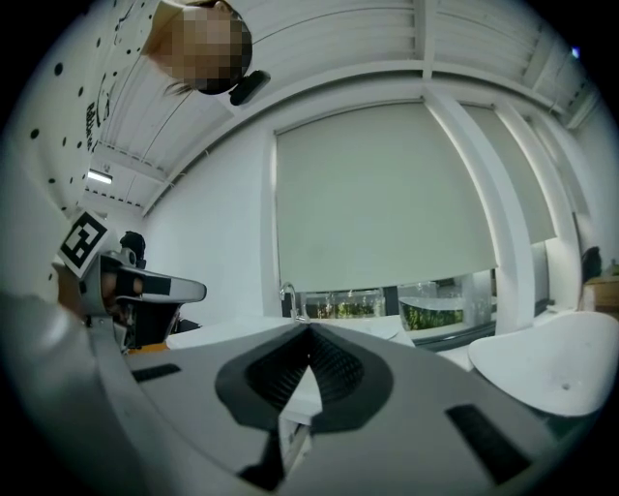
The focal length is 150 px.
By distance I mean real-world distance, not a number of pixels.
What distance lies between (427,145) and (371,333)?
128.3cm

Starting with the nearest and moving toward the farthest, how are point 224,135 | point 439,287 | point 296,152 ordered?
point 439,287, point 296,152, point 224,135

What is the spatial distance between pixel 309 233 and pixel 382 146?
0.856m

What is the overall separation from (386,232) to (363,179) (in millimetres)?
399

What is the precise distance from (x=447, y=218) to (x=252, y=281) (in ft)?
4.239

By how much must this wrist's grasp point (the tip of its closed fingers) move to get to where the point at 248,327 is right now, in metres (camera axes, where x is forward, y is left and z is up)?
(0.651, 0.369, -0.403)

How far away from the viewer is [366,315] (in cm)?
100.9

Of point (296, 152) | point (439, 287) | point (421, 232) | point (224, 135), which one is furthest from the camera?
point (224, 135)

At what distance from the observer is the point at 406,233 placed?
0.776m

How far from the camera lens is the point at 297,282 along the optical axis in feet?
3.202

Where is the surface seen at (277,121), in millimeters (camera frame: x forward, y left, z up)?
(1156, 348, 1277)

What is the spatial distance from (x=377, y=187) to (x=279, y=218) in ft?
2.433

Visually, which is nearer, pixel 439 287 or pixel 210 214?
pixel 439 287

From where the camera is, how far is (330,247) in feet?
3.046

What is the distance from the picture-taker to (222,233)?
1.069m

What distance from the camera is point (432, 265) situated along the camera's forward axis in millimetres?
701

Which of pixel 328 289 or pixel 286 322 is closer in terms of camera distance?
pixel 286 322

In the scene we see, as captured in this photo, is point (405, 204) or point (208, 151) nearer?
point (405, 204)

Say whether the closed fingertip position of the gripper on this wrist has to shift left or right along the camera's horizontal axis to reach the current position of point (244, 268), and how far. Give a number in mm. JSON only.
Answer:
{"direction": "left", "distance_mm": 457}

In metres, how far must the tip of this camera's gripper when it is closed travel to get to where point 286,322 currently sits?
0.749

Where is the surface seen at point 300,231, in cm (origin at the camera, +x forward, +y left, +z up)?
(101.9, 8.3, 13.4)

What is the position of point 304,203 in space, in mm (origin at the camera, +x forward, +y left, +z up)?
(1039, 58, 338)

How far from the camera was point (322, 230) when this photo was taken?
3.159 feet

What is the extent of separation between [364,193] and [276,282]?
2.836ft

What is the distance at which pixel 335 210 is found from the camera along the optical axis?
3.119ft

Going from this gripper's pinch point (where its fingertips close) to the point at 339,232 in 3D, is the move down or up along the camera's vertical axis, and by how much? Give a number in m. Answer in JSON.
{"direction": "up", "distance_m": 0.169}

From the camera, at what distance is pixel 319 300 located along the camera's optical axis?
1.151m
